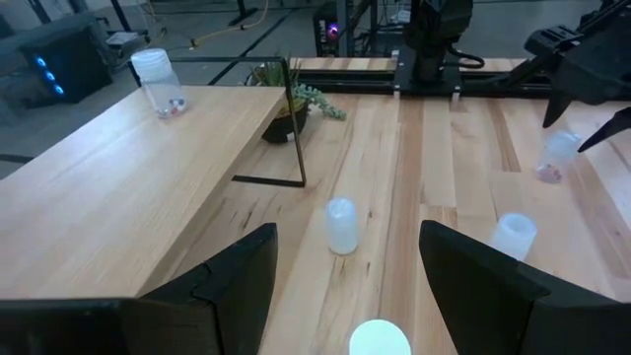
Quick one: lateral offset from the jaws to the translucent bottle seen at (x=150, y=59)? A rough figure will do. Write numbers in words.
seven inches left

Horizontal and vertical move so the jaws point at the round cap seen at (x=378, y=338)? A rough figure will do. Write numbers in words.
one inch right / four inches down

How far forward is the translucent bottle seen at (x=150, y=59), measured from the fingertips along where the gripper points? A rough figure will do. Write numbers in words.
nine inches

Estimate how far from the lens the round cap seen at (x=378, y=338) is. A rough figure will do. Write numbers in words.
eight inches

